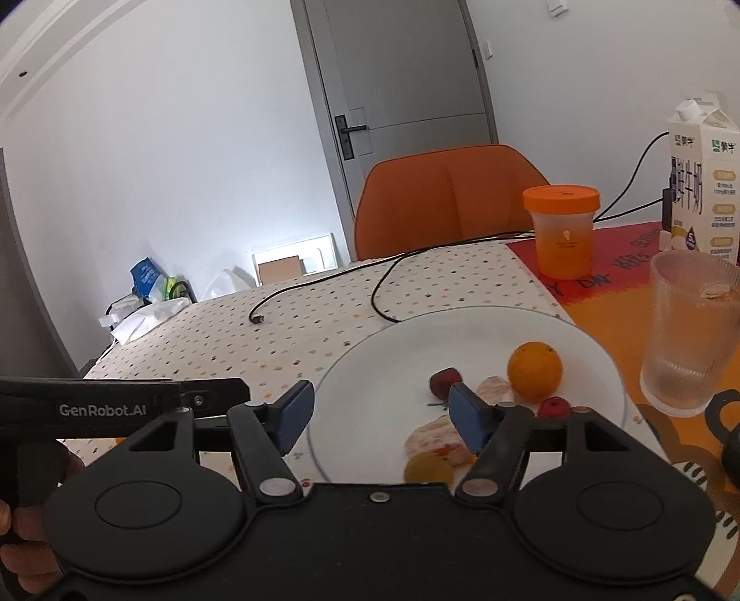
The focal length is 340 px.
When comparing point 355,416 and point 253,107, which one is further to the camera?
point 253,107

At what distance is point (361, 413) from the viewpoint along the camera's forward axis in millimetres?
243

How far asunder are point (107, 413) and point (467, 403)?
0.136m

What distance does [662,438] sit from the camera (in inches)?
6.40

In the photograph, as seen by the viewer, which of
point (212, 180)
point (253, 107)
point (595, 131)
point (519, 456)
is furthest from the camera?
point (212, 180)

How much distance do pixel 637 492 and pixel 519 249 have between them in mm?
499

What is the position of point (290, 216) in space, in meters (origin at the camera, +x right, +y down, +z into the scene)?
(-0.475, -0.475, 1.759)

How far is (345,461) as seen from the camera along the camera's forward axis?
19.3 cm

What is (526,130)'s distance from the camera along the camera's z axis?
1.238m

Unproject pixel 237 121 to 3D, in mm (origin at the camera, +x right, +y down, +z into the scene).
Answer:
(-751, -972, 1525)

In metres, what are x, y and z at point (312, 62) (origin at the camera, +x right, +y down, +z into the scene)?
(-0.335, -1.217, 1.391)

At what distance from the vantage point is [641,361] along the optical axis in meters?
0.233

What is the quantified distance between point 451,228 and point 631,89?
62.4 cm

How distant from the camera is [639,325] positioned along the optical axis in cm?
27.6

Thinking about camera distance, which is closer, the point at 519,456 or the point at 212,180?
the point at 519,456

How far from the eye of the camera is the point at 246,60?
4.520 ft

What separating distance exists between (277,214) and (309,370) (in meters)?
1.593

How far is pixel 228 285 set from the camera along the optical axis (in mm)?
1667

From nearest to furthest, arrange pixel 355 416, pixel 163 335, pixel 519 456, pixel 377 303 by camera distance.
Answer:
pixel 519 456, pixel 355 416, pixel 377 303, pixel 163 335

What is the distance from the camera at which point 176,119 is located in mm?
1480

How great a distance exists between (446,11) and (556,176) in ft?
3.589

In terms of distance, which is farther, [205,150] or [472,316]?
[205,150]

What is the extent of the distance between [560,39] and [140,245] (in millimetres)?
2367
